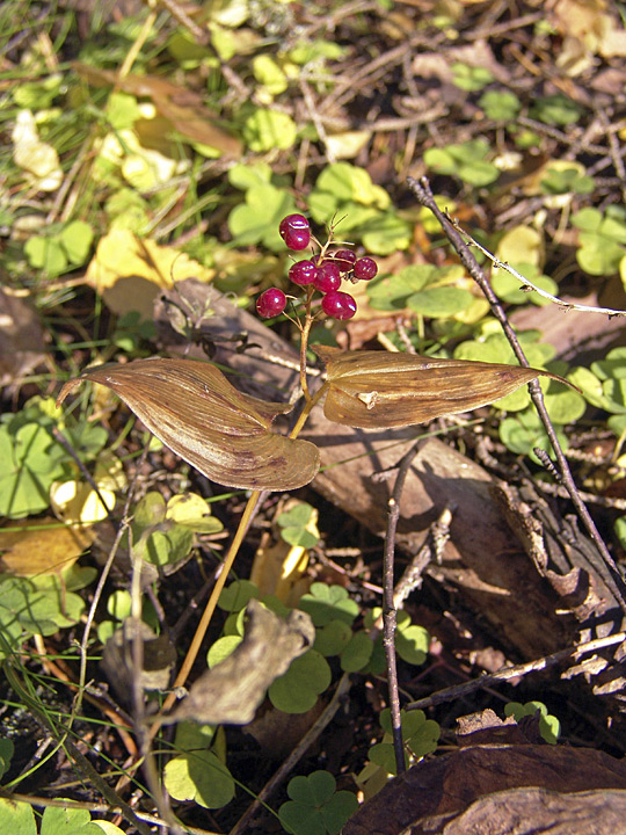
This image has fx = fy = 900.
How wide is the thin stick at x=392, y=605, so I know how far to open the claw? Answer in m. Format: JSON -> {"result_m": 0.003}
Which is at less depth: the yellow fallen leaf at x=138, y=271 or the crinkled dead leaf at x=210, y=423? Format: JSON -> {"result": "crinkled dead leaf"}
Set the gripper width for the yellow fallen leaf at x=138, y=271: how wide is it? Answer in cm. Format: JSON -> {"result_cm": 2.9}
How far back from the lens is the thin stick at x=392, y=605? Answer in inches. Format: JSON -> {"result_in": 8.1}
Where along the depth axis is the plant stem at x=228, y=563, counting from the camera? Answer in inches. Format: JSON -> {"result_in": 7.6}
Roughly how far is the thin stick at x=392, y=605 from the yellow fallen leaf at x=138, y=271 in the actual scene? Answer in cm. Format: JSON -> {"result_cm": 16.0}
